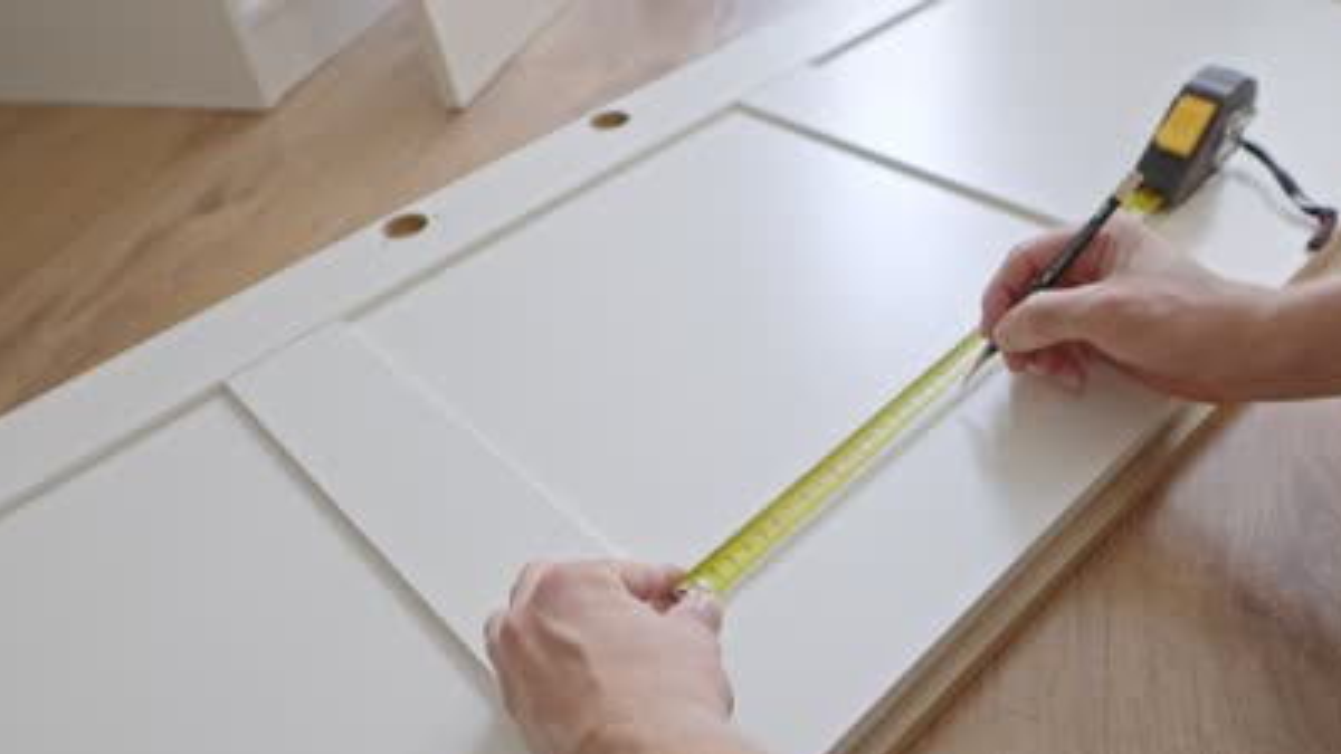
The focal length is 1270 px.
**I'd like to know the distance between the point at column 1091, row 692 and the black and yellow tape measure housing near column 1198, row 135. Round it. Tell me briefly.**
approx 12 in

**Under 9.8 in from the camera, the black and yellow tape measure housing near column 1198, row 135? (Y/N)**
N

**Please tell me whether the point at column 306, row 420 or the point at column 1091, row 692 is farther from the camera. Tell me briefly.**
The point at column 306, row 420 is further away.

